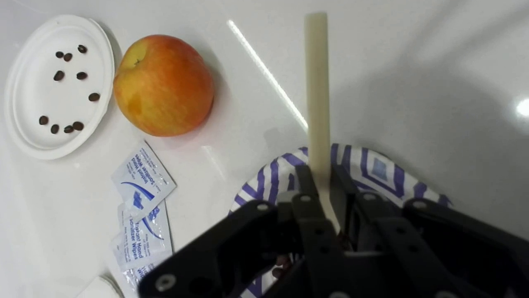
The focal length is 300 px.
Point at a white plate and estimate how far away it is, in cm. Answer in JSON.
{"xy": [25, 94], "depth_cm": 34.8}
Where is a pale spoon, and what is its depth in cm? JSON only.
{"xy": [317, 74], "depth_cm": 14.7}
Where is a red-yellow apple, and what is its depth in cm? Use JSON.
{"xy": [165, 87], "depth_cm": 21.3}
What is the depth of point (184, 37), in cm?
28.5
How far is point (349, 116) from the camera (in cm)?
22.2
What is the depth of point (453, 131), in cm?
19.8
